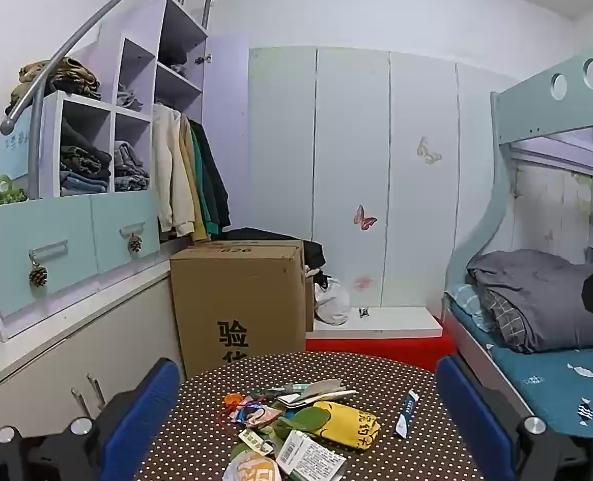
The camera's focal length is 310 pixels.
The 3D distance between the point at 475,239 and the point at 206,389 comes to 160.3 cm.
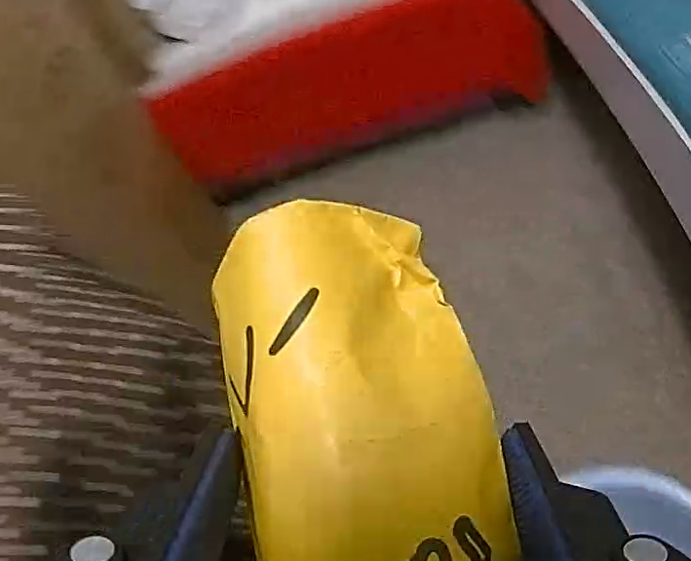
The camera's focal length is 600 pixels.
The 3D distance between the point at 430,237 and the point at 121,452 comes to 96.4 cm.
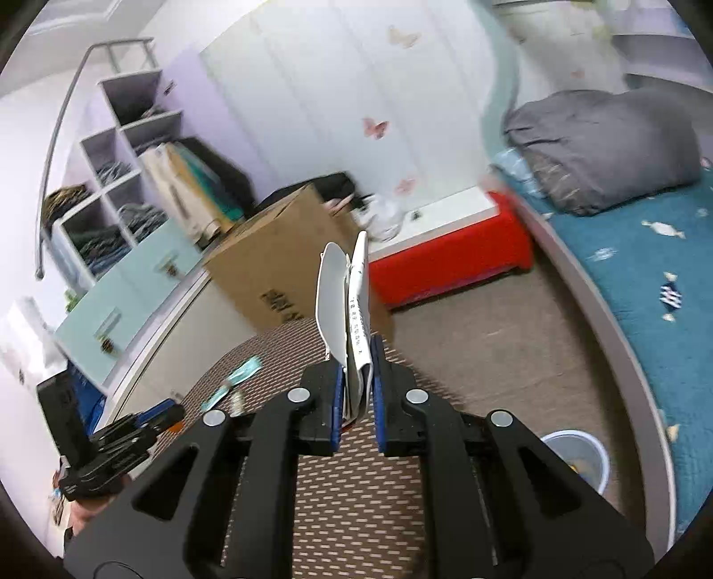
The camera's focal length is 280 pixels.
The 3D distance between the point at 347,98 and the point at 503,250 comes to 104.3 cm.
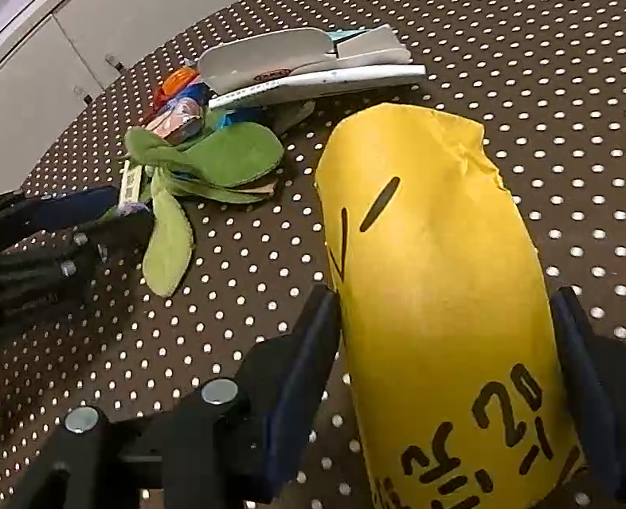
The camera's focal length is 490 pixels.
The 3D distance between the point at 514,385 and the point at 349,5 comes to 31.1 cm.
